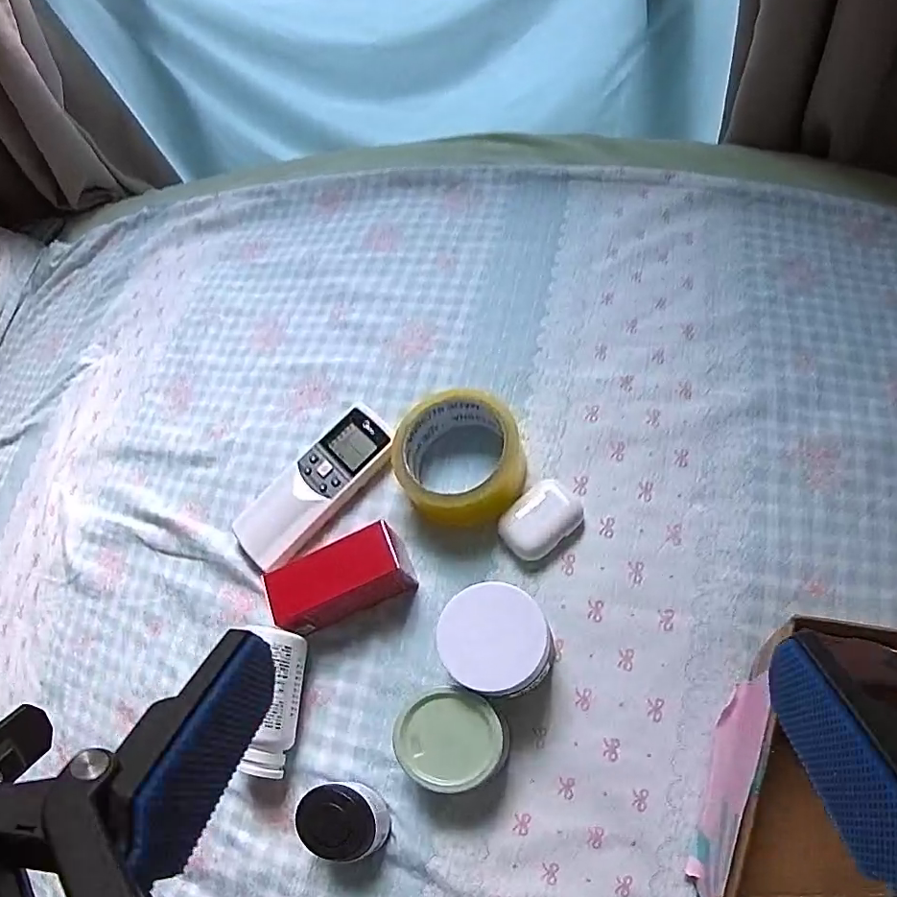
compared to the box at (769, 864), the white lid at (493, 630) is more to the left in this shot.
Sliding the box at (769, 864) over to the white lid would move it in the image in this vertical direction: up.
